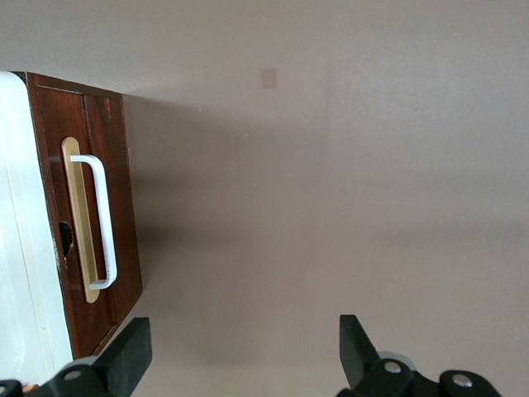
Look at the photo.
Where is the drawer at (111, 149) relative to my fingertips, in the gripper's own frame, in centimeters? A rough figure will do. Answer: Go 21 cm to the left, 8 cm up and 33 cm forward.
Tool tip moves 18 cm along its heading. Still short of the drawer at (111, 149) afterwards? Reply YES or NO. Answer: YES.
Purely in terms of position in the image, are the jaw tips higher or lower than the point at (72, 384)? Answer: In the image, the jaw tips appear higher than the point at (72, 384).
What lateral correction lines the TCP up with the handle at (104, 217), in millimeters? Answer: That's 193 mm to the left.
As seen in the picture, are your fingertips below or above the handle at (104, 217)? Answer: The fingertips appear below the handle at (104, 217) in the picture.
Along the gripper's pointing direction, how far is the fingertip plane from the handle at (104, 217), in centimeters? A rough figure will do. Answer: Estimated 25 cm.
